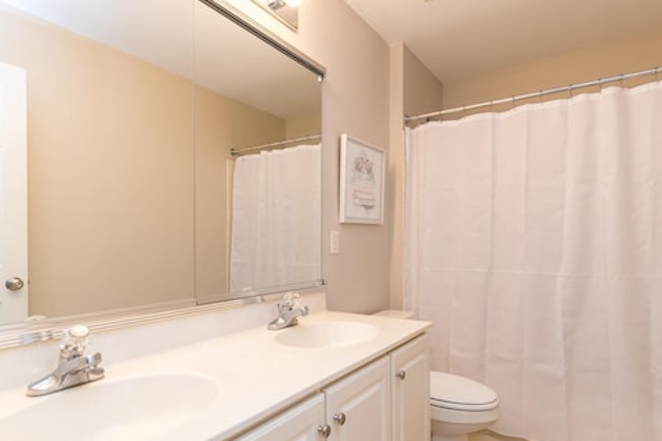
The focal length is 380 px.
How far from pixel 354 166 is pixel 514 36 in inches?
53.1

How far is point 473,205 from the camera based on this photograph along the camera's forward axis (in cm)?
216

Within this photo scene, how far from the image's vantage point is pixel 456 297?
2.18 m

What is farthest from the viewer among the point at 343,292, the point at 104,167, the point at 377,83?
the point at 377,83

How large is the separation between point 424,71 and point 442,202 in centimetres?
106

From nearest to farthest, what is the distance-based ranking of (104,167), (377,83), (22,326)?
(22,326)
(104,167)
(377,83)

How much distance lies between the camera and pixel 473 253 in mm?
2138

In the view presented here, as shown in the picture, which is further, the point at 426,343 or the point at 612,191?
the point at 612,191

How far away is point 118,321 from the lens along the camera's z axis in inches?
39.4

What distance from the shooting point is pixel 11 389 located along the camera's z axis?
80cm

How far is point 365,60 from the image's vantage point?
2.18 meters

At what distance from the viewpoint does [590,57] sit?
8.23ft

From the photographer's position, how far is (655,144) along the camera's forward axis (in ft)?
5.73

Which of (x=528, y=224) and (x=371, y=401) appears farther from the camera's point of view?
(x=528, y=224)

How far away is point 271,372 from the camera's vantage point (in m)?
0.91

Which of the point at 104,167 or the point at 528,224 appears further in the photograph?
the point at 528,224

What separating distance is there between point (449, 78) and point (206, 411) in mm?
2894

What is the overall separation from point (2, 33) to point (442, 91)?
9.02ft

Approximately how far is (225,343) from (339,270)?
2.70 feet

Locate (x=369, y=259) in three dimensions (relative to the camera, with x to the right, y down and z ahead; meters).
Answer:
(0.23, 0.23, 2.17)

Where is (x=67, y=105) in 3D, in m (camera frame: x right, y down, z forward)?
(-0.66, -0.28, 0.97)

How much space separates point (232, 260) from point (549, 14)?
215 cm

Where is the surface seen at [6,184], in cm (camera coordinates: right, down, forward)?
(-72, -8, 85)
